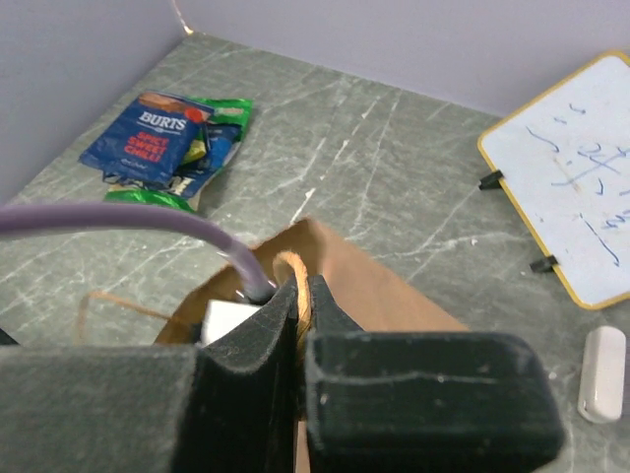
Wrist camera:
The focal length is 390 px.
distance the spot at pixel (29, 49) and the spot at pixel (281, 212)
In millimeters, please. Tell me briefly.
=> From the spot at pixel (29, 49) to the spot at pixel (281, 212) it is 534 millimeters.
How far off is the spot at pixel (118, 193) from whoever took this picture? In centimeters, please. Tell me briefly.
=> In camera coordinates, the spot at pixel (118, 193) has a depth of 62.5 centimeters.
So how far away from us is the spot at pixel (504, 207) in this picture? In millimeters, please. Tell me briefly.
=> From the lens, the spot at pixel (504, 207) is about 577 millimeters away.
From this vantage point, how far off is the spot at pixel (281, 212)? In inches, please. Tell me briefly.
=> The spot at pixel (281, 212) sits 24.4 inches from the camera.
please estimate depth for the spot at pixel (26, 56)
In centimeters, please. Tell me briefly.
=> The camera is separated from the spot at pixel (26, 56) by 66.9 centimeters.
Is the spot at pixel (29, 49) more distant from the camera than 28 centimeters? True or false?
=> True.
